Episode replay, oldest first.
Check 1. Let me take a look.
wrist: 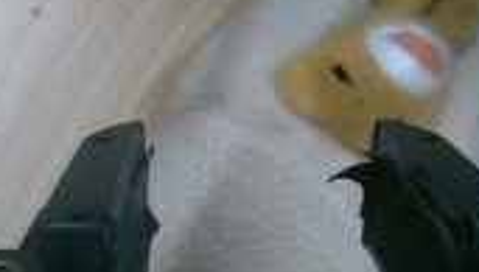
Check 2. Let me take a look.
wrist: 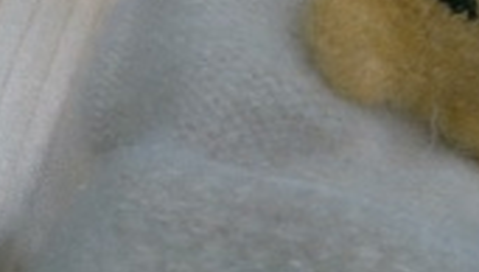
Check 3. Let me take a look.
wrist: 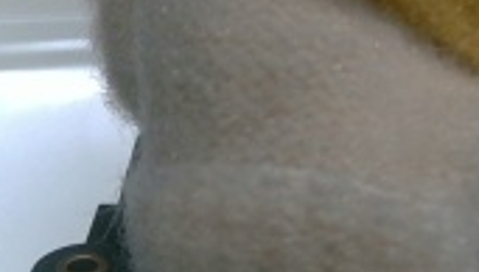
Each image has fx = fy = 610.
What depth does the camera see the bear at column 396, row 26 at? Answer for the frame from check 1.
15.5 centimeters

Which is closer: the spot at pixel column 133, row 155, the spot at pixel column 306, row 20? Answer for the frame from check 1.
the spot at pixel column 133, row 155

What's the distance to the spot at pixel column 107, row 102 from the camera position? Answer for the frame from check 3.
29.1 centimeters

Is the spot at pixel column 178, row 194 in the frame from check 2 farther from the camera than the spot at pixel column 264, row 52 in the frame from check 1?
no

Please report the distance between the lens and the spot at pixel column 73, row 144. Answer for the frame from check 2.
10.6 centimeters

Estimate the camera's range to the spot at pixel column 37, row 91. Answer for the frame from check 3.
28.7 centimeters

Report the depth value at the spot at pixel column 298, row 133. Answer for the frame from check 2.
7.3 centimeters

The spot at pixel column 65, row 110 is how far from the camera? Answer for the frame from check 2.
10.9 centimeters

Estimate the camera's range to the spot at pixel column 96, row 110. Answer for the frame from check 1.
18.8 centimeters

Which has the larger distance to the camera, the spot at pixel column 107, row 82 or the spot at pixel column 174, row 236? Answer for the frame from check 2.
the spot at pixel column 107, row 82

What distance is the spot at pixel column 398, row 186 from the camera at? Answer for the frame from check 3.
6.6 centimeters

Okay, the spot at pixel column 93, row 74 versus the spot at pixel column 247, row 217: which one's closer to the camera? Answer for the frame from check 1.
the spot at pixel column 247, row 217

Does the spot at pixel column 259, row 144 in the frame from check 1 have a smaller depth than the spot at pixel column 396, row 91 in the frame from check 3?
no

